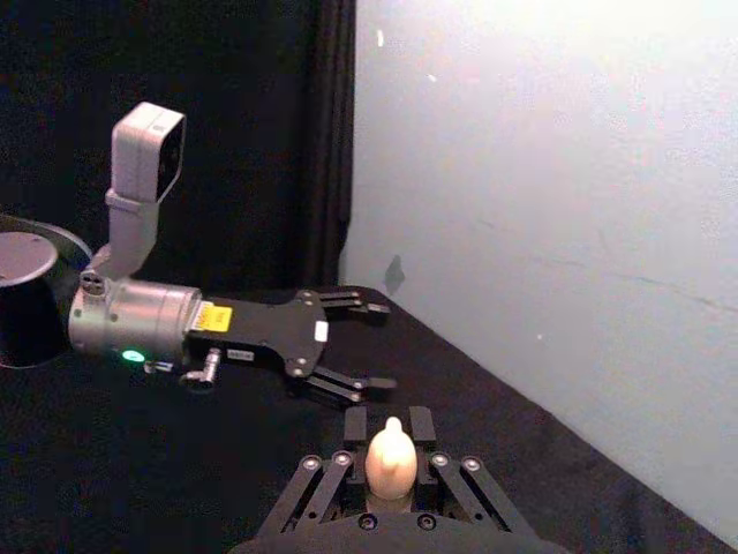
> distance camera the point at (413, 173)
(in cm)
Roughly 73.8 centimetres.
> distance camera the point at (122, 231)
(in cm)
Roughly 26.3 centimetres.
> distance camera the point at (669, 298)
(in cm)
Roughly 38.7 centimetres.
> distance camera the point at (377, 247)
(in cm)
Roughly 86.6 centimetres.
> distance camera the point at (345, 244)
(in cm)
Roughly 100.0 centimetres.
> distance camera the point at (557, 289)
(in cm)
Roughly 49.3 centimetres.
